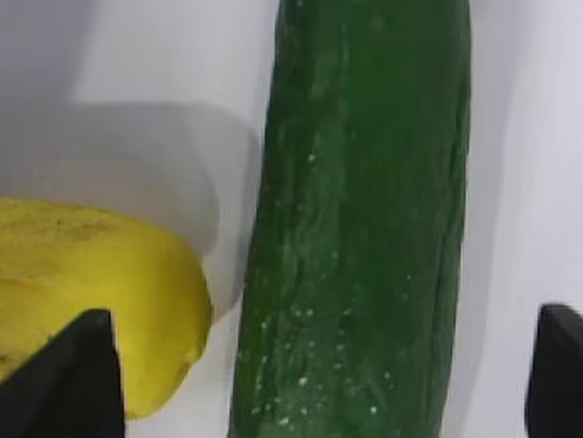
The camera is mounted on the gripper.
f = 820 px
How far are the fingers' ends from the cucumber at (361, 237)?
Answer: roughly 0.032 meters
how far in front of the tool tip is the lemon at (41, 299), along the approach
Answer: roughly 0.034 meters
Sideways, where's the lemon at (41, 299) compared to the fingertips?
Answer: 0.052 meters left
